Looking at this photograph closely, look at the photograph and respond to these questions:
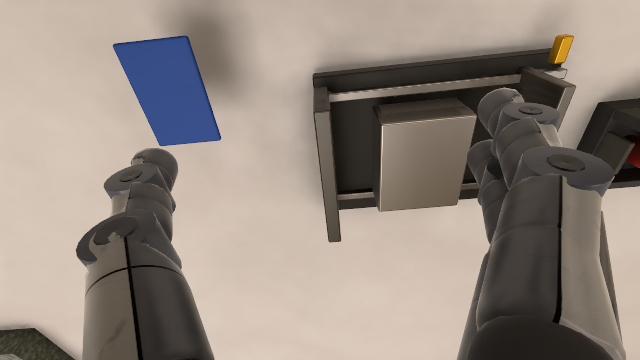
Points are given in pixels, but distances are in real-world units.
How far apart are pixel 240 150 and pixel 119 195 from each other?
26.2 cm

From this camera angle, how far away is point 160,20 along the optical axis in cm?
27.4

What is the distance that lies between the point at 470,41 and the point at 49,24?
16.22 inches

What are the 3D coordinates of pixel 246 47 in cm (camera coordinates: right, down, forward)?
(-7.4, -13.4, 28.8)

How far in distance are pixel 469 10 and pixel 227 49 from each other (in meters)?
0.24

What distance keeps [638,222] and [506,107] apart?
0.55m

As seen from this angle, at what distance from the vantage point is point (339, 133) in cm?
32.4

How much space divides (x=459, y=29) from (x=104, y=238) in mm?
328

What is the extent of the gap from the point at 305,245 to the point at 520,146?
40.0cm

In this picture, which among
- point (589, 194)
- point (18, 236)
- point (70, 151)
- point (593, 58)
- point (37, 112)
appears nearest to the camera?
point (589, 194)

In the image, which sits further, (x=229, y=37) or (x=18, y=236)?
(x=18, y=236)

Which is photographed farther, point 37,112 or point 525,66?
point 37,112

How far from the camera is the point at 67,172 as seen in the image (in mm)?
370

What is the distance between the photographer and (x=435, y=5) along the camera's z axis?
10.62 inches

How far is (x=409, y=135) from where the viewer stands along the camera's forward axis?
27.2 cm

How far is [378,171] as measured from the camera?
0.30m

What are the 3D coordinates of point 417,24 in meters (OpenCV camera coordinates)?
(0.095, -0.152, 0.279)

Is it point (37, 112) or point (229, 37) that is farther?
point (37, 112)

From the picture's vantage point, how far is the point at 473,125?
0.876 ft

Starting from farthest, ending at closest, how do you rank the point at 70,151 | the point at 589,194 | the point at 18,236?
the point at 18,236 → the point at 70,151 → the point at 589,194

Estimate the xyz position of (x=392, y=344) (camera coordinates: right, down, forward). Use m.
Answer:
(0.163, 0.371, 0.644)

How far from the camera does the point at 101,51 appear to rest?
28.9 cm

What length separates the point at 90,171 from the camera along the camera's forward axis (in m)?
0.37
